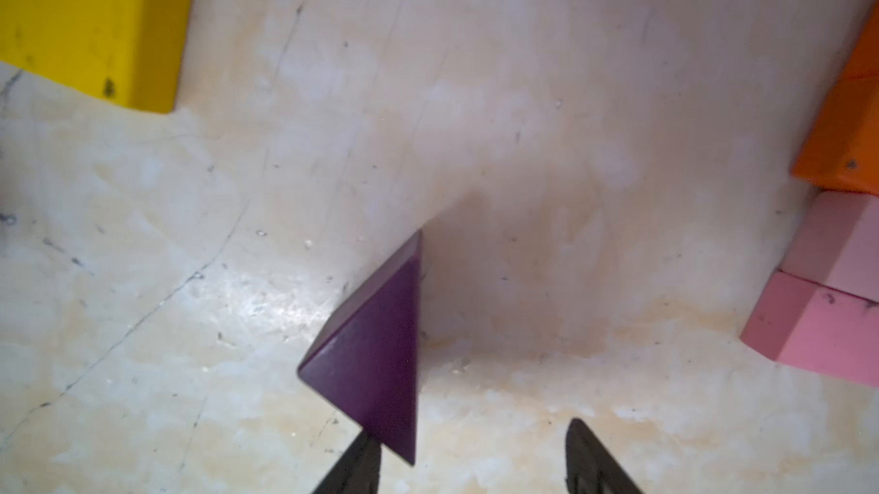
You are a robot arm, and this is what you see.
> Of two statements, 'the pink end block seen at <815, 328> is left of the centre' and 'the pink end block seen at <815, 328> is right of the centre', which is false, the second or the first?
the first
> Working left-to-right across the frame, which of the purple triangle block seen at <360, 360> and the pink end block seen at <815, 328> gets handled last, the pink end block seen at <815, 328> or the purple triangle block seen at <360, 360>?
the pink end block
